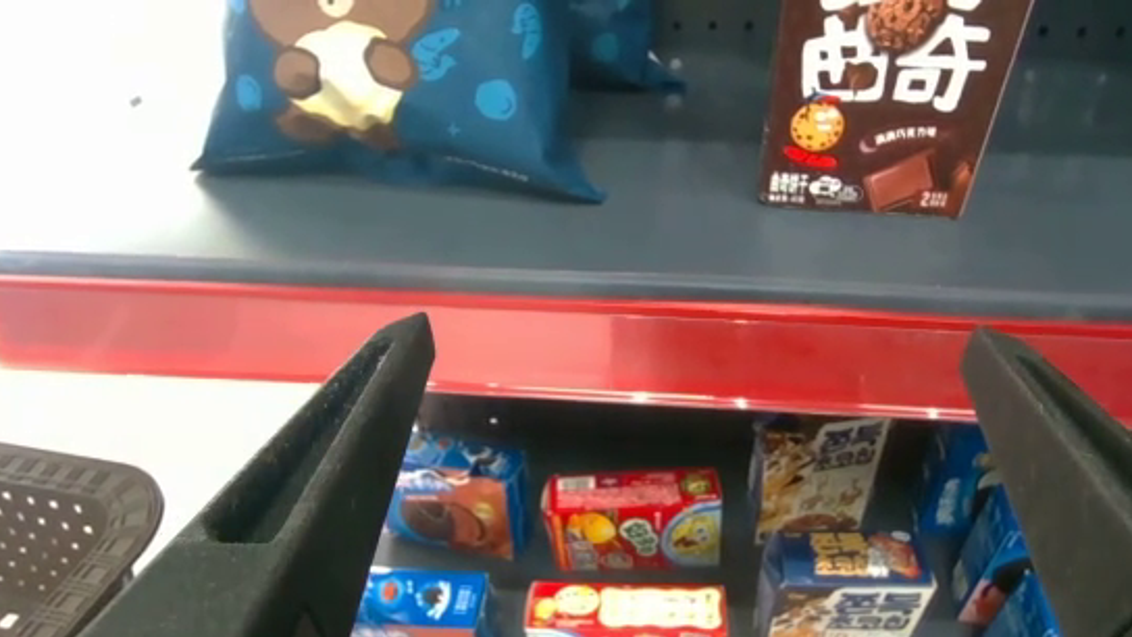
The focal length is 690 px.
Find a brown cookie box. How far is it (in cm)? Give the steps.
Location: (889, 65)
Edge pixels: (772, 95), (994, 109)
Apparent size = sqrt((994 - 772)^2 + (109 - 95)^2) = 222 px
True size ≈ 8.7 cm
Distance = focal length * true size / apparent size = 690 * 8.7 / 222 = 27.0 cm
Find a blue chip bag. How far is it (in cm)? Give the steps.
Location: (396, 90)
Edge pixels: (228, 74), (564, 100)
Apparent size = sqrt((564 - 228)^2 + (100 - 74)^2) = 337 px
True size ≈ 14.0 cm
Distance = focal length * true size / apparent size = 690 * 14.0 / 337 = 28.7 cm
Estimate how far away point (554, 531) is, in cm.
57.6
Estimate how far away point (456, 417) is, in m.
0.637
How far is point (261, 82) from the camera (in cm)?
27.9
